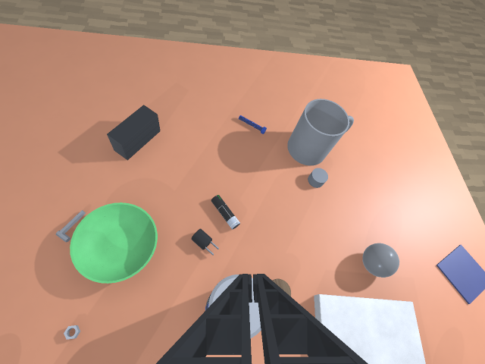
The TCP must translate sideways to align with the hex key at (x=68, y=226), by 28 centimeters to the left.
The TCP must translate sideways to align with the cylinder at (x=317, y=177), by 14 centimeters to the right.
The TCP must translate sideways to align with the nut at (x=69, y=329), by 24 centimeters to the left.
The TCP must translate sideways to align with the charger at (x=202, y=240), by 7 centimeters to the left.
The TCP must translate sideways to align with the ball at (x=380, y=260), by 22 centimeters to the right.
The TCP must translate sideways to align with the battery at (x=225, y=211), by 4 centimeters to the left.
